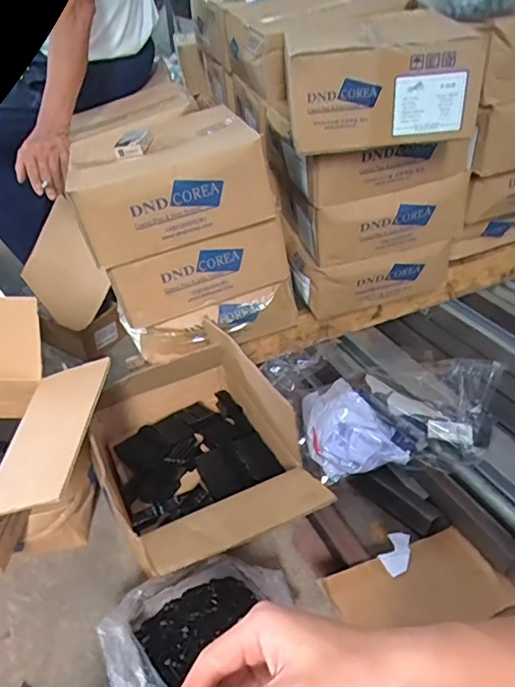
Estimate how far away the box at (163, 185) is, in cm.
92.6
